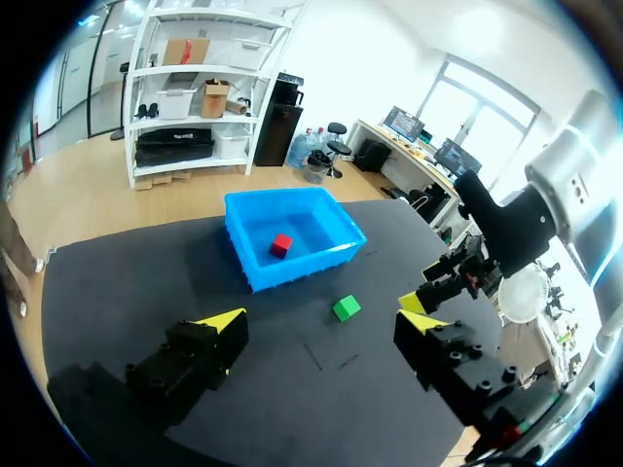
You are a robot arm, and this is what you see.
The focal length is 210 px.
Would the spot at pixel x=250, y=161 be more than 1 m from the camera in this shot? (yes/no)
yes

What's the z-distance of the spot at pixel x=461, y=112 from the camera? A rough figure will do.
Estimated at 2.3 m.

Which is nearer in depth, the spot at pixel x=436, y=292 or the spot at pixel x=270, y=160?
That would be the spot at pixel x=436, y=292.

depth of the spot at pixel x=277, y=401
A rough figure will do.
That's 0.2 m.

